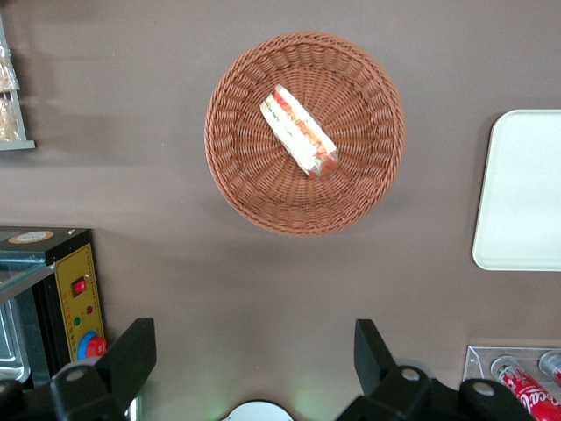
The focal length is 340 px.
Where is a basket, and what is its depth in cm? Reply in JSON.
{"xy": [254, 189], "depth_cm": 56.0}
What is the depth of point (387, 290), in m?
0.614
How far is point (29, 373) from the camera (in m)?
0.515
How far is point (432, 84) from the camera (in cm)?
51.8
